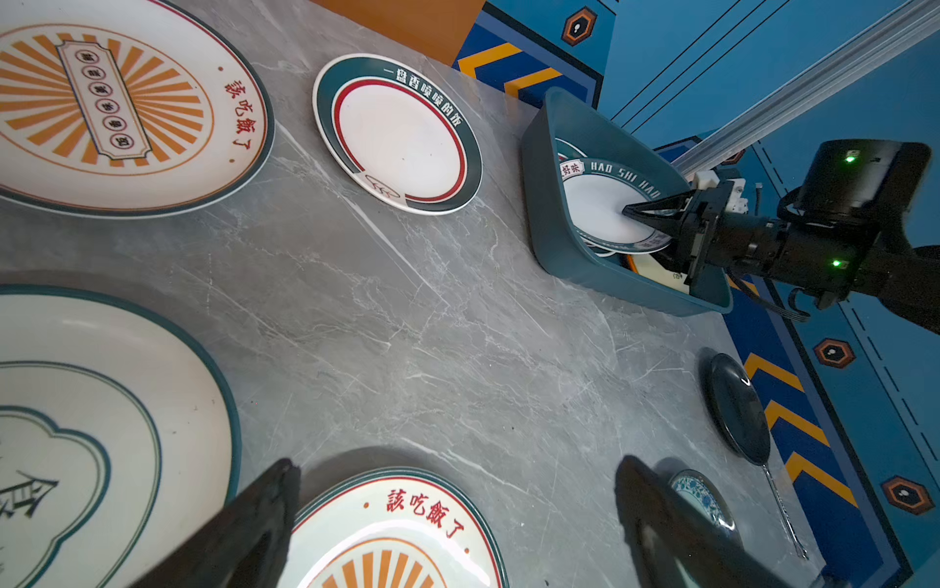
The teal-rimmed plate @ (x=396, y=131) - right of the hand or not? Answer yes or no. no
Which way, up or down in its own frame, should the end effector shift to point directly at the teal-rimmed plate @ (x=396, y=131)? up
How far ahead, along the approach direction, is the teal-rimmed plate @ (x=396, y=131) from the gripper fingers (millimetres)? 320 mm
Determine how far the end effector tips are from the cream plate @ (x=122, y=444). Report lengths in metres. 0.187 m
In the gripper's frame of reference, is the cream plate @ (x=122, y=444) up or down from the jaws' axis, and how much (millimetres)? down 54 mm
